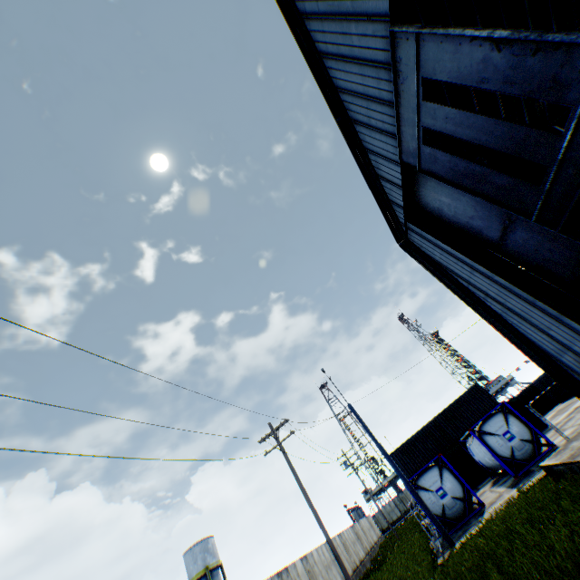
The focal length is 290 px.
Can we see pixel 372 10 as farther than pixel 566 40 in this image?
Yes

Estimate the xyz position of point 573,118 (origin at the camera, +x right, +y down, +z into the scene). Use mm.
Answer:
(6187, -3752, 6336)

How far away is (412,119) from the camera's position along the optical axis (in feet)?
33.1

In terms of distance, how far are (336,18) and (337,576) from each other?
3426cm

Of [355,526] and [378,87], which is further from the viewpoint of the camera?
[355,526]

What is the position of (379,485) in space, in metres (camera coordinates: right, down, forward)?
(20.68, 45.25, 67.19)

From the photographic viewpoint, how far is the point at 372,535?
127 feet

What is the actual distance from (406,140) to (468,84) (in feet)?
10.9

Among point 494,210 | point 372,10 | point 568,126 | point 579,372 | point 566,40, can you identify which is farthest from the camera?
point 579,372

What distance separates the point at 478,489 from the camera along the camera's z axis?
71.9 ft

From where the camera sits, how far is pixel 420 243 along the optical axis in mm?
15312

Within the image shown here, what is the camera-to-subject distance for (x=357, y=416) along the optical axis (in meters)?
17.7

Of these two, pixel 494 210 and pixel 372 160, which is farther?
pixel 372 160

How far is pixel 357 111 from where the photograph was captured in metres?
12.6

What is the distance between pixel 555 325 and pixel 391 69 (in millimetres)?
11030

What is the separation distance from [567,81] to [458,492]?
64.3 feet

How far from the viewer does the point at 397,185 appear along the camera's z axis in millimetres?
13680

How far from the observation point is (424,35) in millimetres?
7867

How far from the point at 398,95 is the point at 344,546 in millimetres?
36282

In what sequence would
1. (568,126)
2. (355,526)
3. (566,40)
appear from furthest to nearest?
(355,526) > (568,126) > (566,40)

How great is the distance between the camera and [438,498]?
16.8 meters

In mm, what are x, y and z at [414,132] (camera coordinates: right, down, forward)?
(4482, -5655, 10430)

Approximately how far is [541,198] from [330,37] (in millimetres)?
9422
